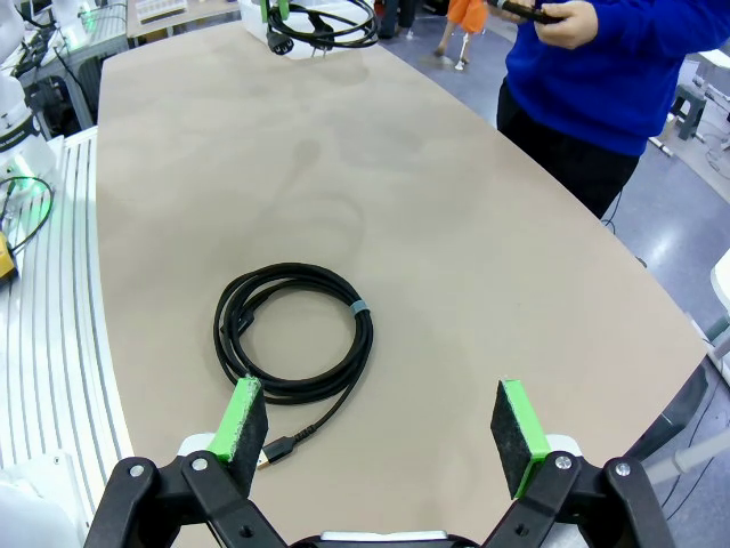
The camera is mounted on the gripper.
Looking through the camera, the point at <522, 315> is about 39.8 centimeters away.
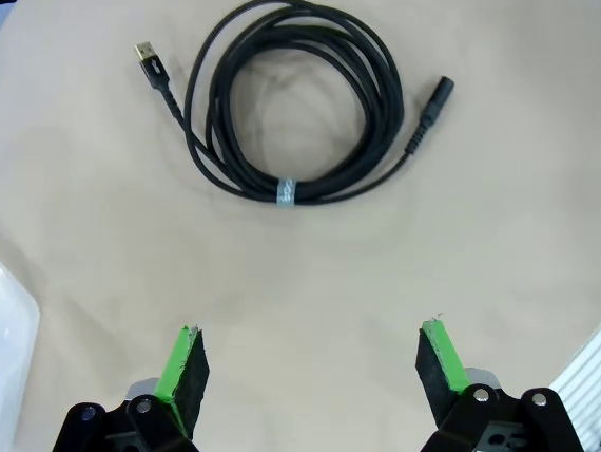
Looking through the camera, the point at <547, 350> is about 27.3 centimeters away.
